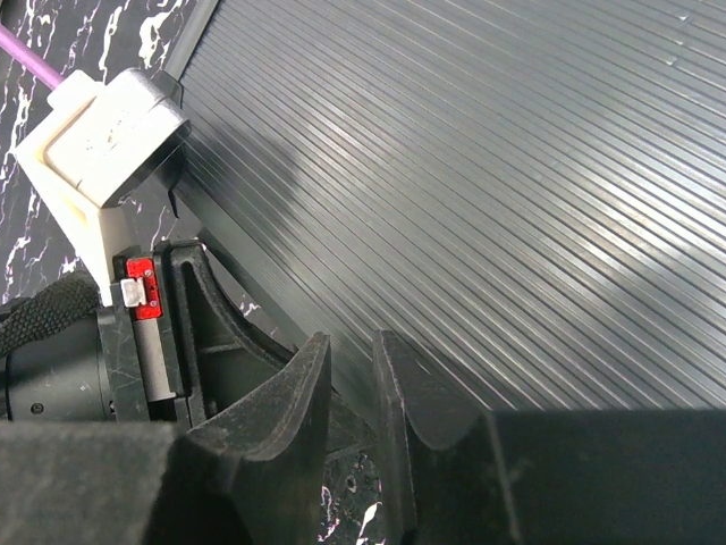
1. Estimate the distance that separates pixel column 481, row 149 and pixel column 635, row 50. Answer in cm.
From pixel column 481, row 149 to pixel column 635, row 50 it is 4.4cm.
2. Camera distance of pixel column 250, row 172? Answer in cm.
The estimated depth of pixel column 250, row 172 from the camera is 18.5cm.
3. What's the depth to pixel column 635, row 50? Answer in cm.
Looking through the camera, pixel column 635, row 50 is about 12.5cm away.
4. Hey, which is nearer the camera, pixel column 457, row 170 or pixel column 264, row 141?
For pixel column 457, row 170 versus pixel column 264, row 141, closer to the camera is pixel column 457, row 170.
